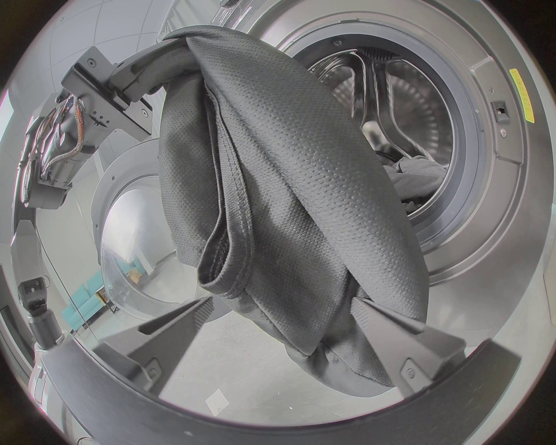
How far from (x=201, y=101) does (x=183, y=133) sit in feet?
0.081

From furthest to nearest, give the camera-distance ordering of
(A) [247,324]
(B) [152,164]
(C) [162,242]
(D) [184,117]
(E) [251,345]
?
1. (A) [247,324]
2. (E) [251,345]
3. (C) [162,242]
4. (B) [152,164]
5. (D) [184,117]

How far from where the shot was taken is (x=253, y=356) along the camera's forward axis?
0.404 meters

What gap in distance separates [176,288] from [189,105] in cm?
37.2

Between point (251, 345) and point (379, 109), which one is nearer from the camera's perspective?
point (379, 109)

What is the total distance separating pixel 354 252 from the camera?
6.6cm

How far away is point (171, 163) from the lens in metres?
0.075

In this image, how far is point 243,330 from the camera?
0.530 metres

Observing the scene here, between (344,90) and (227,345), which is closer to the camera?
(344,90)

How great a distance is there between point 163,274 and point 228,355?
417 mm

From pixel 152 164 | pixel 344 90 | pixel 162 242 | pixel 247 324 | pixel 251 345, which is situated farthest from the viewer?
pixel 247 324

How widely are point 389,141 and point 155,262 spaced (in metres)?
0.640

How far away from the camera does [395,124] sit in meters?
0.275

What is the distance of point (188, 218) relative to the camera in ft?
0.268

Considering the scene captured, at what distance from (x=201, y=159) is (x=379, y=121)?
0.429 m

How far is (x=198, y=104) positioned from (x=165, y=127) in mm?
26

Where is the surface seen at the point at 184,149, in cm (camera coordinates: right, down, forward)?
(-5.6, -4.3, 7.6)

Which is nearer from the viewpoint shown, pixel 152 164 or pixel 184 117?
pixel 184 117

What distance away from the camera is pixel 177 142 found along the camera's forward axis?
74 mm

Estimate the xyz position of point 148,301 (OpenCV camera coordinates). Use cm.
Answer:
(-32.1, 19.7, 27.0)

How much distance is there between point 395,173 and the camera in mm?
215

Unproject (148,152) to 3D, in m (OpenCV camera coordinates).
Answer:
(-0.258, -0.137, 0.224)

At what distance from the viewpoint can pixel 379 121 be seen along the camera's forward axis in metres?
0.293
